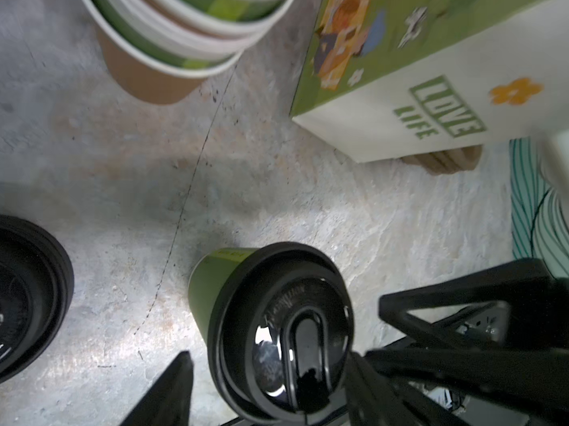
<question>Looking from the camera, how much further away is the spot at pixel (x=213, y=160) than the black sip lid at (x=283, y=333), in mm? Roughly is fine.</question>
<answer>105 millimeters</answer>
<question>Looking from the camera, how much further away is the spot at pixel (x=28, y=34) than the spot at pixel (x=101, y=11), in mm? Roughly is fine.</question>
<answer>51 millimeters</answer>
<question>What distance separates the spot at pixel (x=84, y=124) from the camera, in mm? Roughly is fine.</question>
<answer>182 millimeters</answer>
<question>Does the spot at pixel (x=119, y=132) sit beyond the 100 millimeters mark from the camera? Answer yes or no.</question>
<answer>yes</answer>
<question>How far apart, point to point, are the spot at pixel (x=236, y=280) and the black sip lid at (x=283, y=333), in mm? Roughly is fine.</question>
<answer>32 millimeters</answer>
<question>does the spot at pixel (x=236, y=280) sit further than 200 millimeters away from the lens
Answer yes or no.</question>
<answer>no</answer>
<question>how far between the spot at pixel (x=101, y=11) and the spot at pixel (x=119, y=132)
I need it in mm. Roughly is fine.</question>
<answer>95 millimeters</answer>
